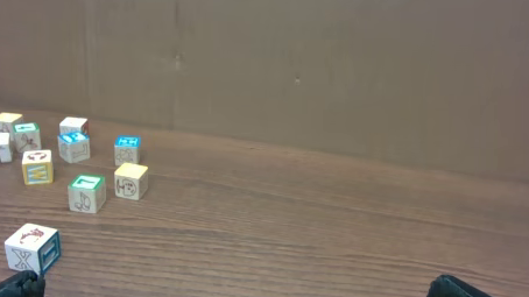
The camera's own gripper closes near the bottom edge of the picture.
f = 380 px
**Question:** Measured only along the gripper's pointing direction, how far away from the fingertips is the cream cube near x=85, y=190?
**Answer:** around 0.276 m

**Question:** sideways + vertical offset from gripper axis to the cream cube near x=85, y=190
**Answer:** left 0.174 m / down 0.130 m

